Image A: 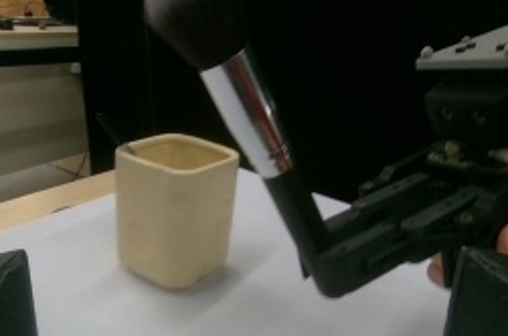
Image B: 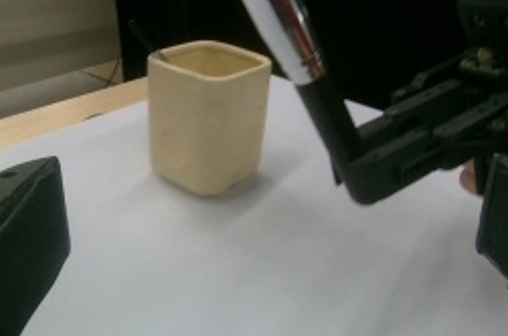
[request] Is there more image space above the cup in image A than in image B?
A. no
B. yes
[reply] B
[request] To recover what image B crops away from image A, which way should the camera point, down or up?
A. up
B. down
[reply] A
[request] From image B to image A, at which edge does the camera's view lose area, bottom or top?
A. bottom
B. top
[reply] A
